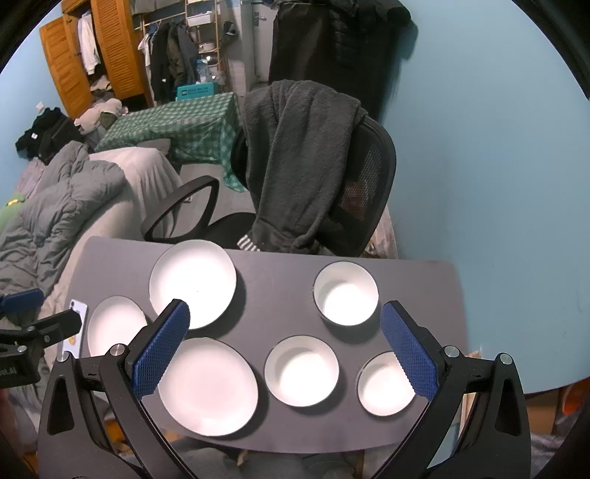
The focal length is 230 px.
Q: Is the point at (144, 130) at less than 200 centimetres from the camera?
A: yes
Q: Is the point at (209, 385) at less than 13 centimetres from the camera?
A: no
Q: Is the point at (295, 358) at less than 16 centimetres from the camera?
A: no
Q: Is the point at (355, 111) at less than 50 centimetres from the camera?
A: yes
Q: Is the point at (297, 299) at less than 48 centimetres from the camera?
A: yes
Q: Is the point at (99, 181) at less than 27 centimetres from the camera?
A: no
